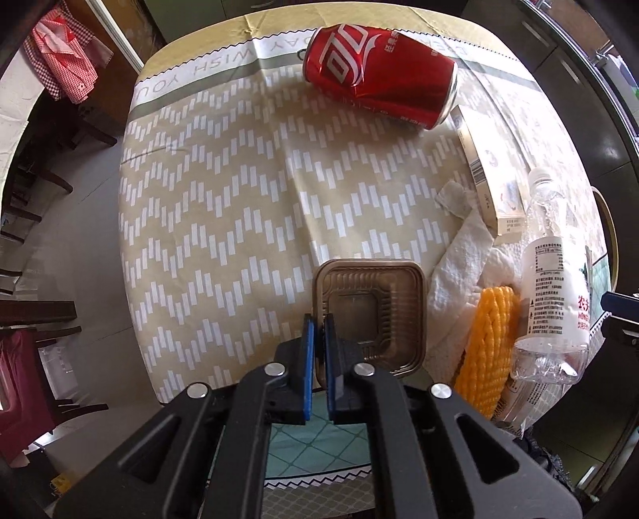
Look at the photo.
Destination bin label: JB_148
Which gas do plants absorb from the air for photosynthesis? Carbon dioxide
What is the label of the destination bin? JB_148
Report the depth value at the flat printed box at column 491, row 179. Around 14.7 cm
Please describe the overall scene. A cloth-covered table with rounded ends holds several discarded items, including a dented can, an empty tray, a crumpled white tissue and a clear bottle. A black gripper with blue-edged fingers reaches in from the bottom of the view. Dark cabinets stand behind the table, and a tiled floor with wooden furniture is visible to the left.
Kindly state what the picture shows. The picture shows a black gripper reaching over a table on which used packaging and other small items are scattered.
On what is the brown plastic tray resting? The brown plastic tray is resting on a patterned tablecloth.
